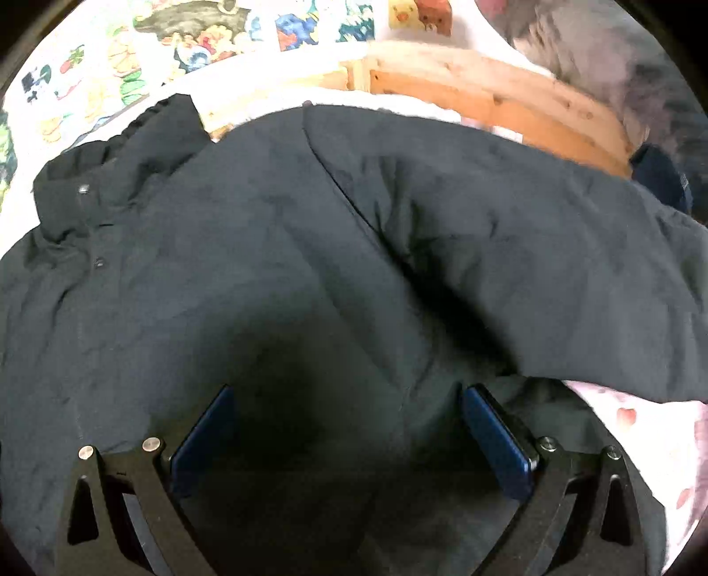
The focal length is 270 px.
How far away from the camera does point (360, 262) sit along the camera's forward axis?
0.433 feet

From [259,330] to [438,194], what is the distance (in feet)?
0.34

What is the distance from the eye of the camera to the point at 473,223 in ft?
0.33

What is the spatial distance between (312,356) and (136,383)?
0.10 metres

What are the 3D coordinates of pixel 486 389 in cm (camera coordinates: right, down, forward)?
(5.7, 3.4, 10.1)

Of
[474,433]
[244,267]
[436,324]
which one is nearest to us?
[474,433]

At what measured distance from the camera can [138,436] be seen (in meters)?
0.09

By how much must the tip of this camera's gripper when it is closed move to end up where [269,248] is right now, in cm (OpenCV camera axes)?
(-4.3, -6.7, 1.0)

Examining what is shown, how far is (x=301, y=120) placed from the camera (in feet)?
0.62

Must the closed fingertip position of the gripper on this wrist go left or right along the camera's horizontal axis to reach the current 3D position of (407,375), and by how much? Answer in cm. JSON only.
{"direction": "right", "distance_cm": 2.4}

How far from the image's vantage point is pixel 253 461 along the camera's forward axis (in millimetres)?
91

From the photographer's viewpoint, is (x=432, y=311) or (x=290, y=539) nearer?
(x=290, y=539)

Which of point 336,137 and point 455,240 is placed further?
point 336,137

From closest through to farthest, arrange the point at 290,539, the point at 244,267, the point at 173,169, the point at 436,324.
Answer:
1. the point at 290,539
2. the point at 436,324
3. the point at 244,267
4. the point at 173,169

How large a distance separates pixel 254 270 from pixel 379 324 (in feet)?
0.23

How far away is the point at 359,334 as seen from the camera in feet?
0.38

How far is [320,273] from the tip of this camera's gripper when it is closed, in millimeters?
54

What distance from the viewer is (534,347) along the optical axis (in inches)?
3.06

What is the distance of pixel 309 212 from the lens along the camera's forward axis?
0.15m

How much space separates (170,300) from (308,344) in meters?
0.09

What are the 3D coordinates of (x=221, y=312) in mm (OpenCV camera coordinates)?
(-64, 2, 125)

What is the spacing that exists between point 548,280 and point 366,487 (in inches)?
3.97

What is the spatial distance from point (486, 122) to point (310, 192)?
364 mm

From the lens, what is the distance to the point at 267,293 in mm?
128

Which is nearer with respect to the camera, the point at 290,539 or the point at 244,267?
the point at 290,539

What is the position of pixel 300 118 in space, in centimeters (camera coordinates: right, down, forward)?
(-4.2, -16.3, 19.2)

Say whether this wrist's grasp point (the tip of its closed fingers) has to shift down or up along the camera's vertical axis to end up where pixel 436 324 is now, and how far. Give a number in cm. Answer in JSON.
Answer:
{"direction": "up", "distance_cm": 2.8}
